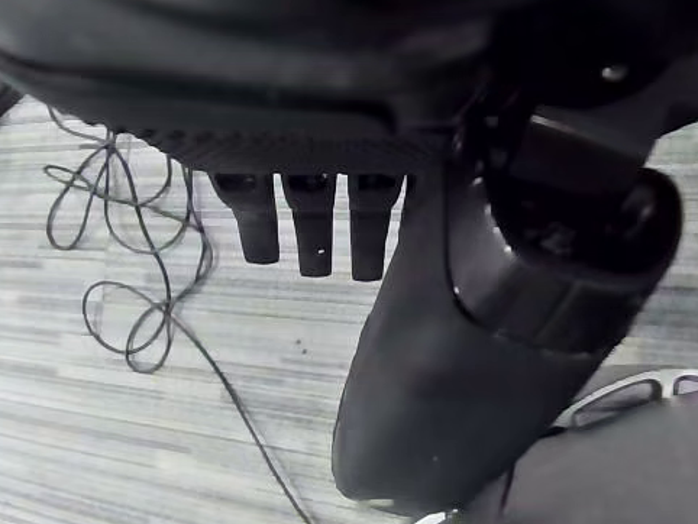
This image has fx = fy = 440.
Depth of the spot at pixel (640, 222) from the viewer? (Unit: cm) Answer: Approx. 6.2 cm.
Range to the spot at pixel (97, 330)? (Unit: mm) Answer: Approx. 773 mm.
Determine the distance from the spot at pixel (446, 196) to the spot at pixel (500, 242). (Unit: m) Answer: Approx. 0.013 m.
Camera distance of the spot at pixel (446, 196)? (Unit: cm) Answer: Approx. 6.9 cm.
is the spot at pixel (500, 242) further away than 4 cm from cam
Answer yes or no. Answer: Yes.
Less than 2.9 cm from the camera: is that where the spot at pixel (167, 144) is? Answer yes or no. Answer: No.
